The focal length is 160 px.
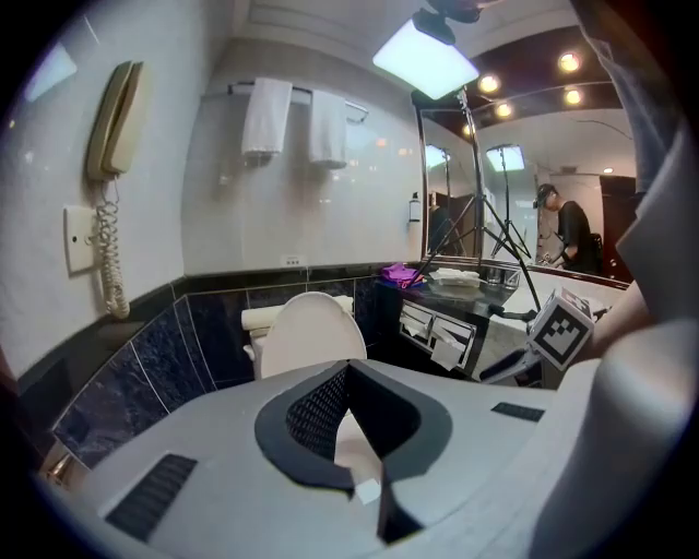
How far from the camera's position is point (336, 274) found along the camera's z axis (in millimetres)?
724

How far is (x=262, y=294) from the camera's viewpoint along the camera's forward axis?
0.591 meters

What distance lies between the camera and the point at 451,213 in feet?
3.446

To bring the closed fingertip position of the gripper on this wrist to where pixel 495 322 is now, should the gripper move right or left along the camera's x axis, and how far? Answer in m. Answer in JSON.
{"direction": "right", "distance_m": 0.408}

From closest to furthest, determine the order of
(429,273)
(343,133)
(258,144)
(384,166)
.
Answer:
(258,144) → (343,133) → (384,166) → (429,273)

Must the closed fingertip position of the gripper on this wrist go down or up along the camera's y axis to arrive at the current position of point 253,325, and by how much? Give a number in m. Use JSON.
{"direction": "down", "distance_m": 0.115}

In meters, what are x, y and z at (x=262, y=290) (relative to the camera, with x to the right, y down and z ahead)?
(-0.322, 0.053, 0.589)

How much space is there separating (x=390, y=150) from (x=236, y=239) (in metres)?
0.860

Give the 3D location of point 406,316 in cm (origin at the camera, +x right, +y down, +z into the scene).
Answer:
(25.5, 16.7, 67.1)

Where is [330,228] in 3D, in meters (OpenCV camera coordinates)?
(-0.070, -0.204, 0.672)

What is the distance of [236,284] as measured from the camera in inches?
21.18

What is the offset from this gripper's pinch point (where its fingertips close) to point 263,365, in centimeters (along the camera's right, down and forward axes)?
(-24.3, 19.6, 29.6)

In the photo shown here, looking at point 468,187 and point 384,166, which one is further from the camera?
point 468,187

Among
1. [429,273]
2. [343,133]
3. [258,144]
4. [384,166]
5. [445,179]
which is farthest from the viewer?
[445,179]

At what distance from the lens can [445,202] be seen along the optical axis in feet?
3.348

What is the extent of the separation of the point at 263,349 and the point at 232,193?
0.529 m

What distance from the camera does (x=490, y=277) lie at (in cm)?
78.2

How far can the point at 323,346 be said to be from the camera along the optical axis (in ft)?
1.660

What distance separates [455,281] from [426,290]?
220 millimetres

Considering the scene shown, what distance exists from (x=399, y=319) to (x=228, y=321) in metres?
0.710

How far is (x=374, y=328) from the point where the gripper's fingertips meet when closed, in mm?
827

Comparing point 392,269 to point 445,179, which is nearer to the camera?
point 392,269

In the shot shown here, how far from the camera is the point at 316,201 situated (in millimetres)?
622

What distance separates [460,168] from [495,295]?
1133 millimetres

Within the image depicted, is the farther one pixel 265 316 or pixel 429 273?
pixel 429 273

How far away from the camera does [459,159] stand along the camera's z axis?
104.6cm

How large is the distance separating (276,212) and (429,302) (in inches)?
25.88
